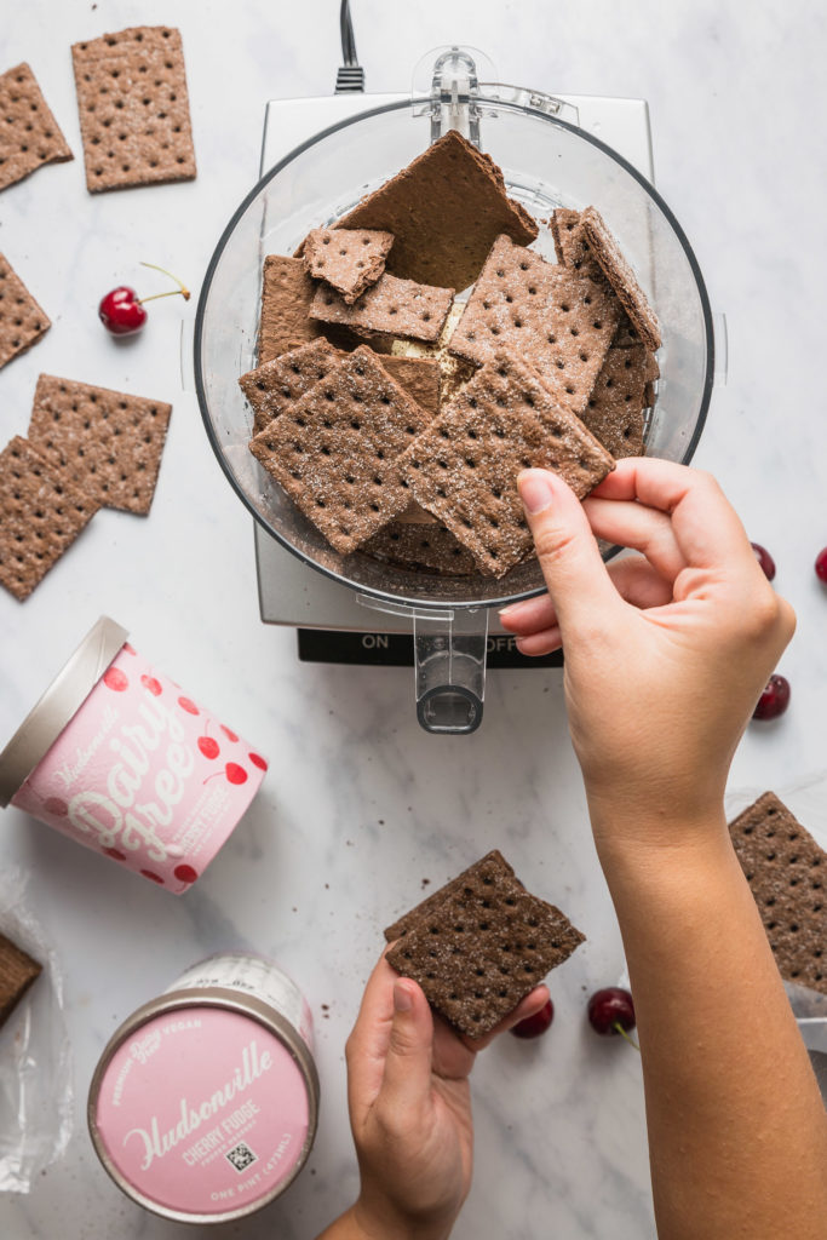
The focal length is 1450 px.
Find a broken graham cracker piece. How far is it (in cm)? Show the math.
Position in the image: (498, 457)
Opposite edges: (453, 533), (545, 388)
Size in the image = sqrt((545 - 453)^2 + (533 - 388)^2) = 172 px
Actual size ≈ 6.2 cm
Distance from the camera = focal length * actual size / size in the image = 1450 * 6.2 / 172 = 52.3 cm
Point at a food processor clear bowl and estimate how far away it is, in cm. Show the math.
Position in the image: (532, 183)
Opposite edges: (339, 579), (537, 108)
Size in the image = sqrt((537 - 339)^2 + (579 - 108)^2) = 511 px
Actual size ≈ 20.4 cm
Distance from the camera = focal length * actual size / size in the image = 1450 * 20.4 / 511 = 57.9 cm
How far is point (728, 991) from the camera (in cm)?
49.5
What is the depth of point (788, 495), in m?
0.672
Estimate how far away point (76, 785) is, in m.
0.589
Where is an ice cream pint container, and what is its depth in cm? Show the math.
Position in the image: (210, 1092)
Opposite edges: (160, 1215), (262, 959)
Size in the image = sqrt((262 - 160)^2 + (1215 - 959)^2) = 276 px
Actual size ≈ 11.2 cm
Distance from the camera = focal length * actual size / size in the image = 1450 * 11.2 / 276 = 58.8 cm
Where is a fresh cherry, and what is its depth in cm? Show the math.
Position in the image: (132, 305)
Opposite edges: (102, 322), (179, 280)
Size in the image = sqrt((179 - 102)^2 + (322 - 280)^2) = 88 px
Actual size ≈ 4.1 cm
Distance from the camera = focal length * actual size / size in the image = 1450 * 4.1 / 88 = 67.6 cm
